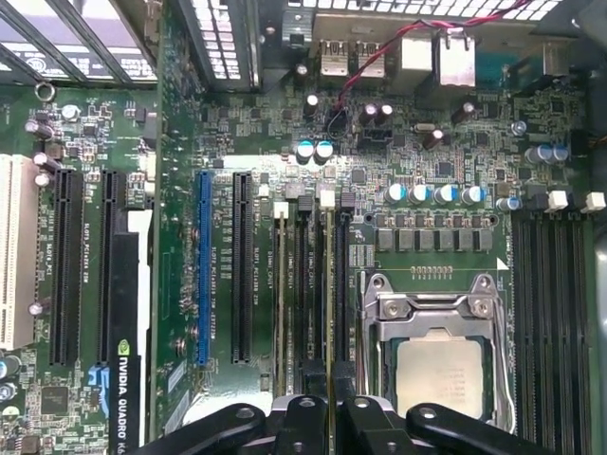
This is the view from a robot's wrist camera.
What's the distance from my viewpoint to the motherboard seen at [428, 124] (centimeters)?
19.2
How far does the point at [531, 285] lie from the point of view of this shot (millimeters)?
193
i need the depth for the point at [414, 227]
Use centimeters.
19.1
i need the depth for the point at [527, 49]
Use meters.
0.181
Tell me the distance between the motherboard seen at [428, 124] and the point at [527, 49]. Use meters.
0.057
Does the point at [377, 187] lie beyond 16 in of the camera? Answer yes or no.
no
